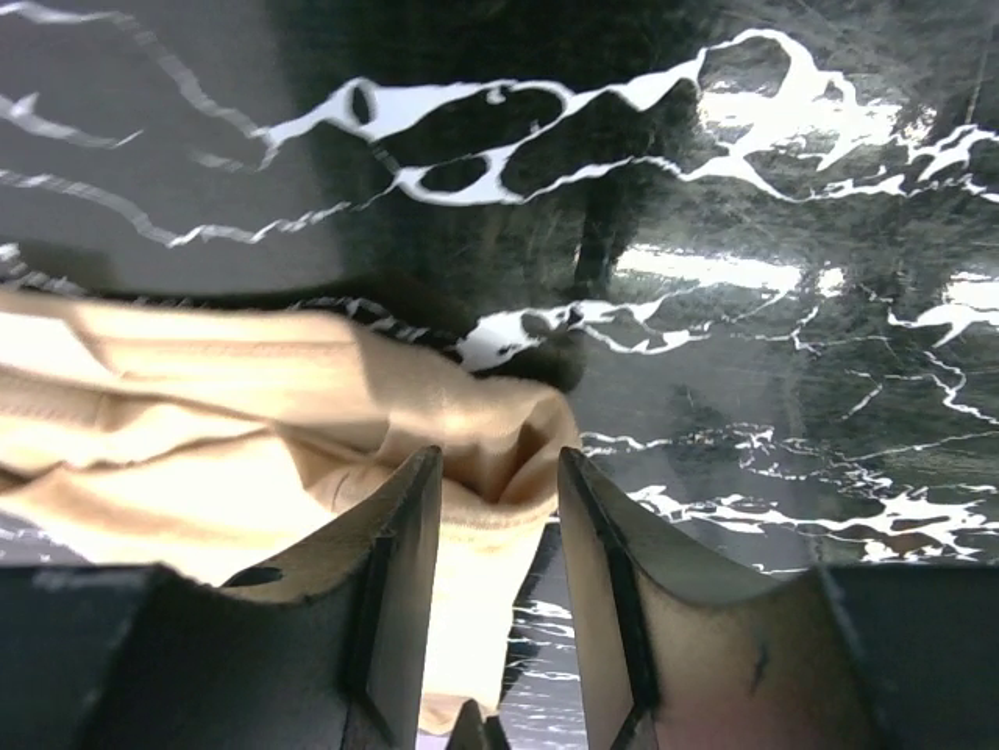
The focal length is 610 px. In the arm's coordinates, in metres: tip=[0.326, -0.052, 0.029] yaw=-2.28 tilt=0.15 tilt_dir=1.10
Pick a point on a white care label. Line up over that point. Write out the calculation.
White care label: at (36, 344)
Spot straight below the gripper: (505, 419)
Error right in the image ~ -0.120 m
Error up in the image ~ 0.014 m
Image right, in the arm's axes = (cos(yaw), sin(yaw)) = (cos(-2.28), sin(-2.28)) = (-0.651, -0.759)
Image up, in the arm's axes = (-sin(yaw), cos(yaw)) = (0.759, -0.651)
Move = error right * image right + error up * image up = -0.120 * (-0.651, -0.759) + 0.014 * (0.759, -0.651) = (0.089, 0.082) m
Target = tip + move = (0.326, -0.052) + (0.089, 0.082) = (0.415, 0.030) m
Length of the move = sqrt(0.089**2 + 0.082**2) = 0.121 m
Already lined up (within 0.02 m)? 0.121 >= 0.02, so no
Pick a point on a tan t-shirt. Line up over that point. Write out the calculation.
Tan t-shirt: at (192, 441)
Spot straight below the gripper: (505, 419)
Error right in the image ~ -0.103 m
Error up in the image ~ -0.037 m
Image right, in the arm's axes = (cos(yaw), sin(yaw)) = (cos(-2.28), sin(-2.28)) = (-0.651, -0.759)
Image up, in the arm's axes = (-sin(yaw), cos(yaw)) = (0.759, -0.651)
Move = error right * image right + error up * image up = -0.103 * (-0.651, -0.759) + (-0.037) * (0.759, -0.651) = (0.039, 0.102) m
Target = tip + move = (0.326, -0.052) + (0.039, 0.102) = (0.365, 0.050) m
Length of the move = sqrt(0.039**2 + 0.102**2) = 0.109 m
Already lined up (within 0.02 m)? 0.109 >= 0.02, so no
